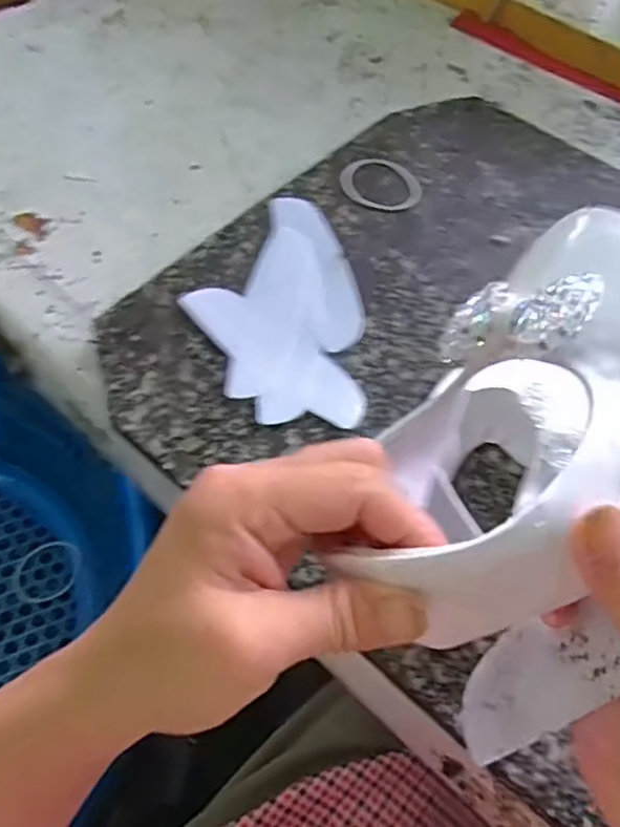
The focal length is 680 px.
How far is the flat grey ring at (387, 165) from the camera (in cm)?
49.4
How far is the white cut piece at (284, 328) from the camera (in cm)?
42.7
